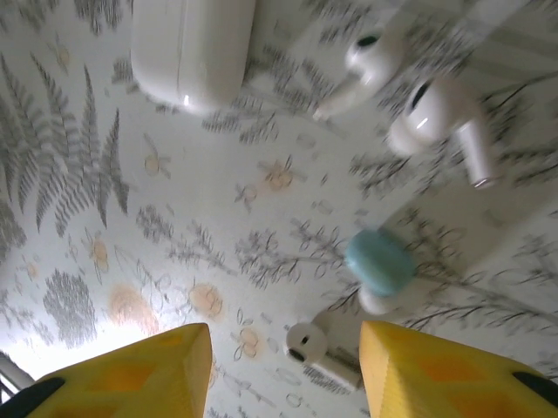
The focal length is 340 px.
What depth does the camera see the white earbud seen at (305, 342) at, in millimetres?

121

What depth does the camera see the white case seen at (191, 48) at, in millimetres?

105

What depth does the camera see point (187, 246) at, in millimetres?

153

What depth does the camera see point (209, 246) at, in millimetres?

147

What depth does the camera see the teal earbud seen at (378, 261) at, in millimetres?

102

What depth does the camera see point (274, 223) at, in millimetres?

130

